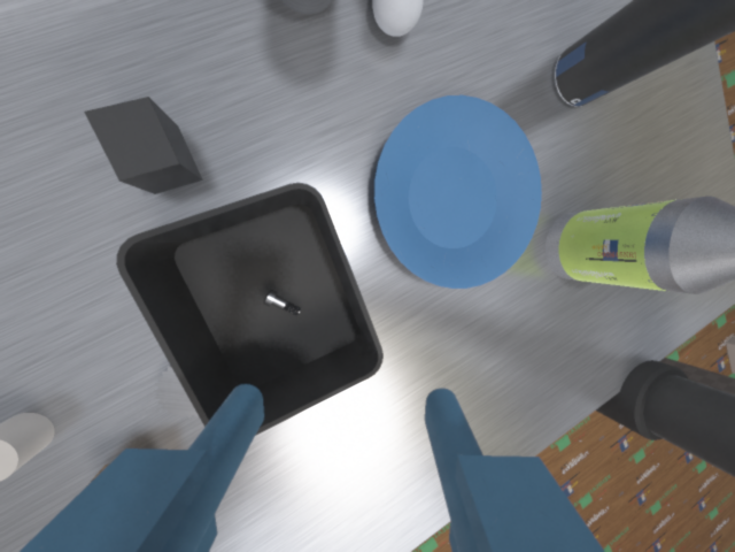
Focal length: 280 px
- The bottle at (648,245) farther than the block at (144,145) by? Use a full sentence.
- From the viewpoint, the bottle at (648,245) is farther than the block at (144,145) by approximately 4 cm.
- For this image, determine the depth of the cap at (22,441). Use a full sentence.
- Measured from the camera, the cap at (22,441) is 17 cm away.
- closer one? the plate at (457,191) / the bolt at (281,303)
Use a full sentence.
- Looking at the plate at (457,191) and the bolt at (281,303), what sits nearer the lens is the bolt.
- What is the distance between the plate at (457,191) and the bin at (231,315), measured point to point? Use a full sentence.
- The distance from the plate at (457,191) to the bin at (231,315) is 21 cm.
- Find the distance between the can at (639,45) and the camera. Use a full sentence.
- From the viewpoint of this photo, the can at (639,45) is 20 cm away.
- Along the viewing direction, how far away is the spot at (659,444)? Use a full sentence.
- Relative to the camera, the spot at (659,444) sits at a depth of 142 cm.
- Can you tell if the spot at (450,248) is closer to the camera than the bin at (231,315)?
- No.
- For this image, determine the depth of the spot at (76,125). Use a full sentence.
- The distance from the camera to the spot at (76,125) is 18 cm.
